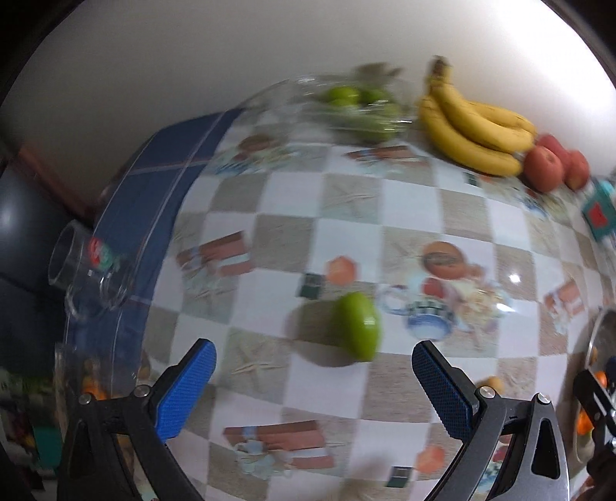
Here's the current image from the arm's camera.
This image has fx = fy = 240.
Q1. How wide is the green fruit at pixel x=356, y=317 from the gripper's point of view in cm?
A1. 3.3 centimetres.

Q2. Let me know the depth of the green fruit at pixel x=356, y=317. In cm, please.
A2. 16.7 centimetres.

